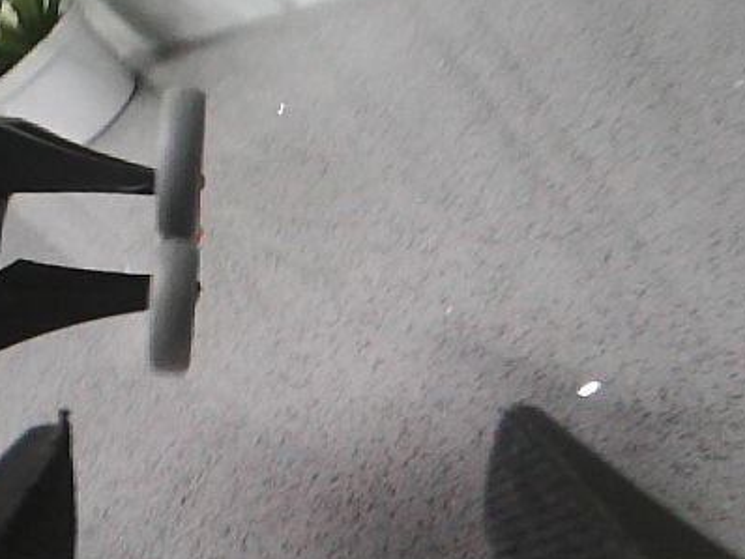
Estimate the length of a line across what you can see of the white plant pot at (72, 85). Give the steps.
Real span ~ 13.4 cm
Edges: (28, 54), (102, 130)
Apparent span = sqrt((102 - 28)**2 + (130 - 54)**2) = 106 px
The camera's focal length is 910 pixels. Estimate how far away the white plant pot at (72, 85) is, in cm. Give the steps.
Depth = focal length * real span / apparent span = 910 * 13.4 / 106 = 115.0 cm
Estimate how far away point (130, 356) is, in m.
0.705
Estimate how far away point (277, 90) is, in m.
0.880
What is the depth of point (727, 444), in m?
0.349
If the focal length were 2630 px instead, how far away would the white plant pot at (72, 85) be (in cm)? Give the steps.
Depth = focal length * real span / apparent span = 2630 * 13.4 / 106 = 332.5 cm
